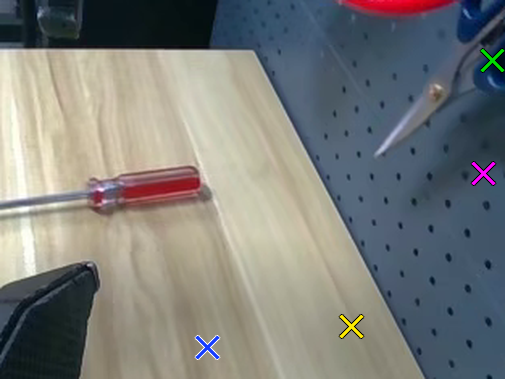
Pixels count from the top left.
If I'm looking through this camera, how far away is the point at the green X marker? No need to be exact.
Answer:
Along the camera's viewing axis, the point at the green X marker is 12 inches out.
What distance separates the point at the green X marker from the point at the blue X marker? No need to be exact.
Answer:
The distance from the point at the green X marker to the point at the blue X marker is 9 inches.
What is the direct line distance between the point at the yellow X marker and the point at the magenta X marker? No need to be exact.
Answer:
The segment joining the point at the yellow X marker and the point at the magenta X marker has a length of 6 inches.
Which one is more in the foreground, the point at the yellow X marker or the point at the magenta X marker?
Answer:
Between the point at the magenta X marker and the point at the yellow X marker, the nearer to the camera turns out to be the point at the magenta X marker.
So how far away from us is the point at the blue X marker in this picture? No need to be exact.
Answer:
In camera coordinates, the point at the blue X marker has a depth of 16 inches.
